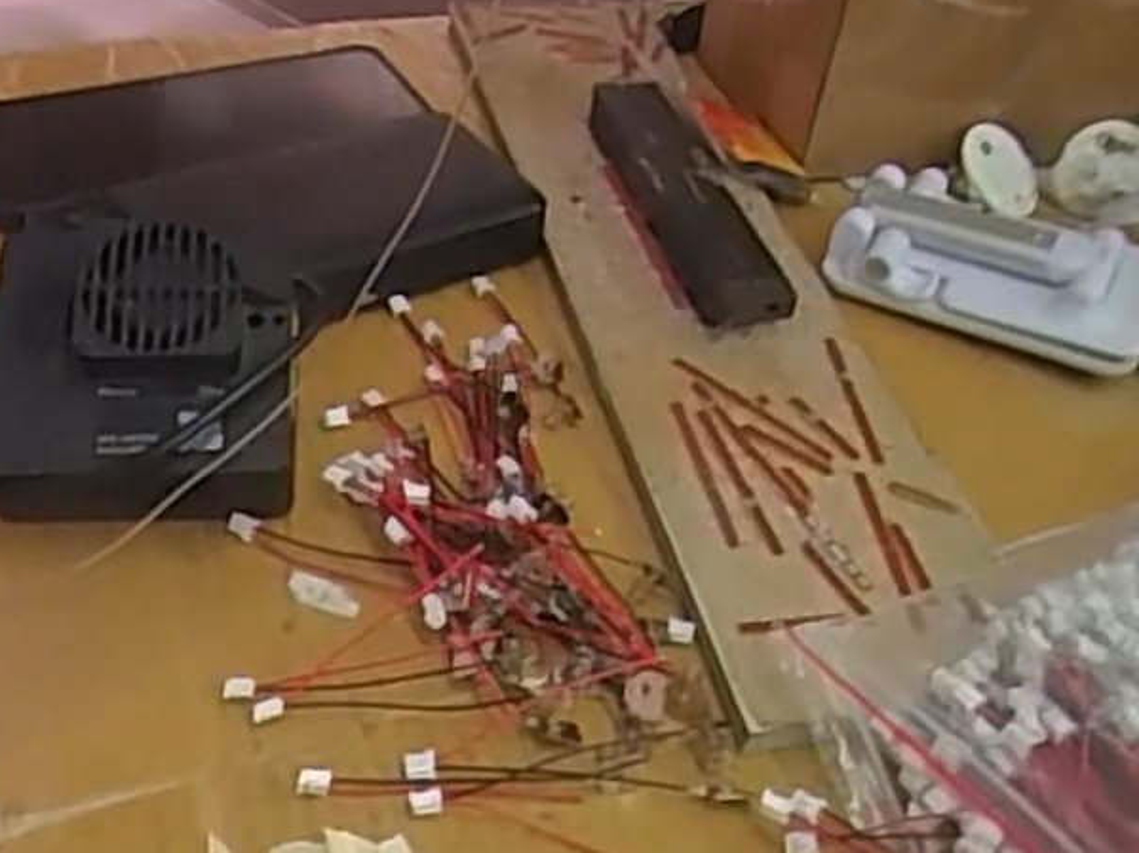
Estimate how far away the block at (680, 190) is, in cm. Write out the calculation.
Edges: (612, 81), (755, 326)
Actual span ≈ 10.0 cm
Span in the image = sqrt((755 - 612)^2 + (326 - 81)^2) = 284 px
Focal length ≈ 1400 px
Depth = focal length * actual span / span in the image = 1400 * 10.0 / 284 = 49.3 cm
